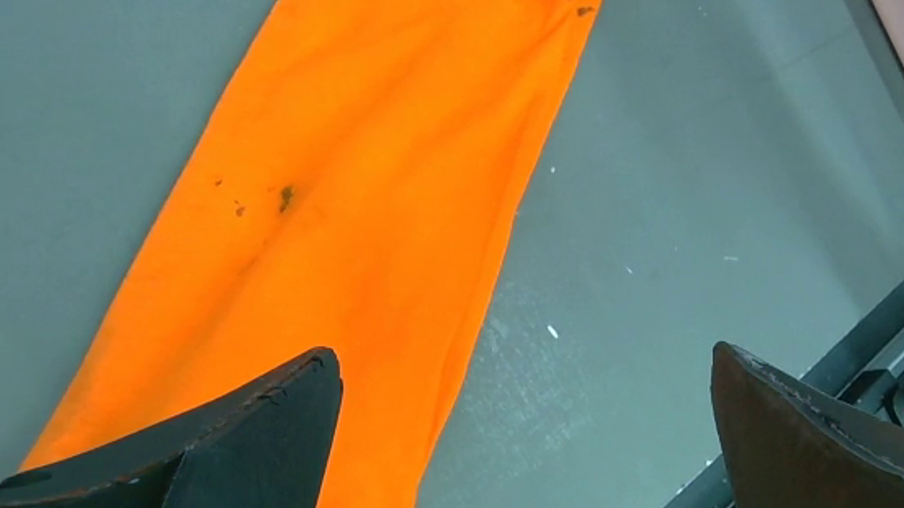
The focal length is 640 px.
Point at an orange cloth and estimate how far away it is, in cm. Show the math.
Pixel: (337, 216)
Edges: (176, 187), (492, 288)
Apparent size = sqrt((492 - 176)^2 + (288 - 187)^2) = 332 px
Actual size: about 14.8 cm
Depth = focal length * actual size / apparent size = 640 * 14.8 / 332 = 28.5 cm
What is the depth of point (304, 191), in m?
0.287
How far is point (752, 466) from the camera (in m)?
0.121
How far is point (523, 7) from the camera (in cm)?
35.5
